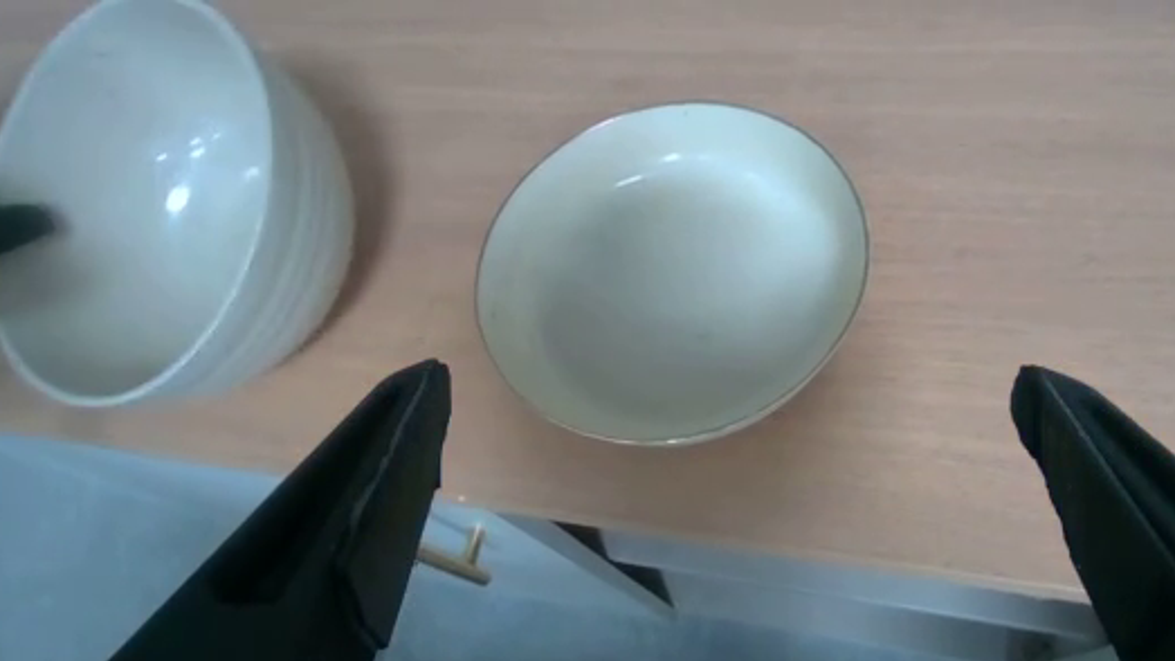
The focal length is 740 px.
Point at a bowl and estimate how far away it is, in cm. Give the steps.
Pixel: (677, 250)
Edges: (479, 274), (866, 274)
Apparent size = 866 - 479 = 387 px
True size: about 14.1 cm
Distance from the camera = focal length * true size / apparent size = 740 * 14.1 / 387 = 27.0 cm
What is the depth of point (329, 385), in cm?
29.9
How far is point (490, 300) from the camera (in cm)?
27.4
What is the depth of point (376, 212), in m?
0.333
